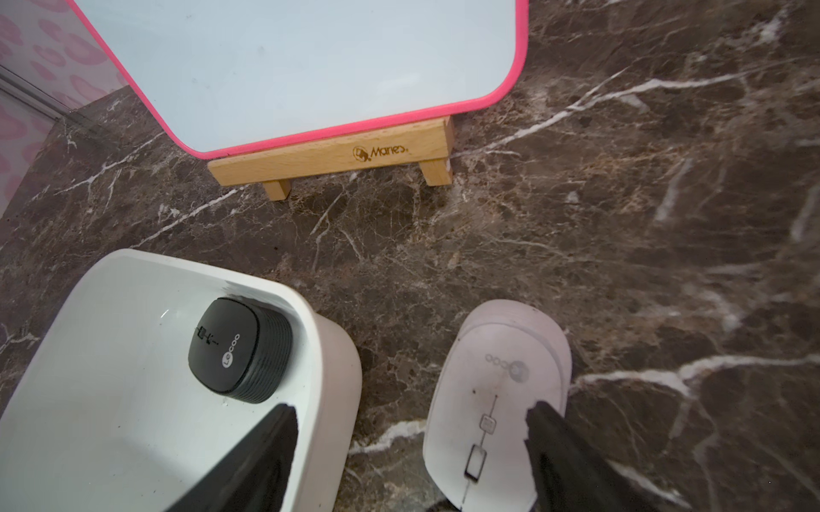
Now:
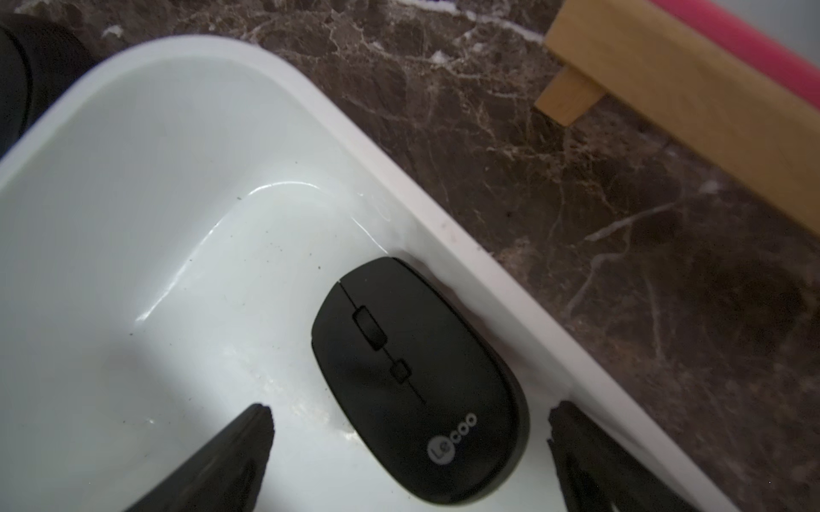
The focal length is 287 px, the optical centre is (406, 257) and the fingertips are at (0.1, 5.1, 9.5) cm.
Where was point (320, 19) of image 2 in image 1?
[187, 231]
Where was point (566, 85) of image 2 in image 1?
[272, 186]
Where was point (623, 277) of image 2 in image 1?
[332, 237]
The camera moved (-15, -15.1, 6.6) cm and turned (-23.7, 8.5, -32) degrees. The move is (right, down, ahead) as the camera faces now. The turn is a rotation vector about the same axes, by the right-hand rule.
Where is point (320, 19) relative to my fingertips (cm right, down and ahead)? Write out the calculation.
Match in image 1: (187, 231)
Lens distortion: small
Without the rotation = (187, 231) rotated by (23.7, -8.5, 32) degrees = (149, -101)
Shift in x = 149 - 320 = -171 px
Pixels from centre = 149 - 406 = -257 px
Depth = (focal length * move right - pixels from centre * move ahead) / shift = (287 * (-15) - (-257) * 6.6) / (-171) = (-4305 - (-1696.2)) / (-171) = -2608.8 / (-171) = 15.3 cm
Right of the camera ≈ -4.5 cm
Down from the camera ≈ -11.8 cm
From the fingertips = (right, down, depth) - fingertips = (-4.5, -11.8, 15.3) - (0.1, 5.1, 9.5) = (-4.6, -16.9, 5.8) cm
Would the fingertips close on that exact spot? no
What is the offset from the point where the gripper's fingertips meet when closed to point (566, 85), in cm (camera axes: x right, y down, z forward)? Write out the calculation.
Match in image 1: (272, 186)
Lens distortion: small
Without the rotation = (272, 186) rotated by (23.7, -8.5, 32) degrees = (291, -82)
Shift in x = 291 - 566 = -275 px
Pixels from centre = 291 - 406 = -115 px
Depth = (focal length * move right - pixels from centre * move ahead) / shift = (287 * (-15) - (-115) * 6.6) / (-275) = (-4305 - (-759)) / (-275) = -3546 / (-275) = 12.9 cm
Right of the camera ≈ 7.2 cm
Down from the camera ≈ -7.2 cm
From the fingertips = (right, down, depth) - fingertips = (7.2, -7.2, 12.9) - (0.1, 5.1, 9.5) = (7.1, -12.3, 3.4) cm
Would the fingertips close on that exact spot? no
